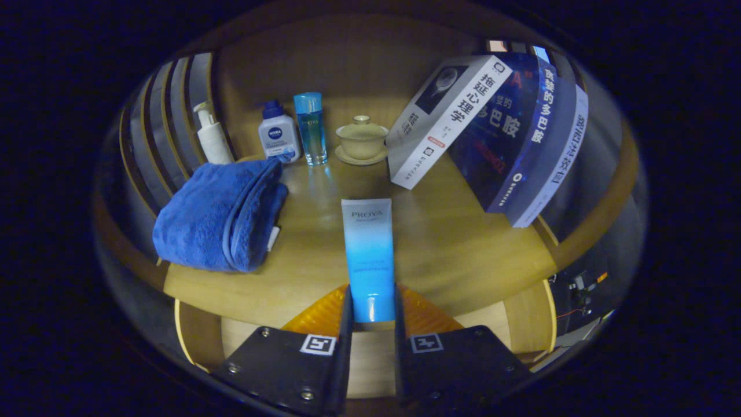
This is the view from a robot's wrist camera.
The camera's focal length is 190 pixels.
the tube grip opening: 34 mm
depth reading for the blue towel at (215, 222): 130 mm
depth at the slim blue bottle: 199 mm
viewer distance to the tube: 135 mm
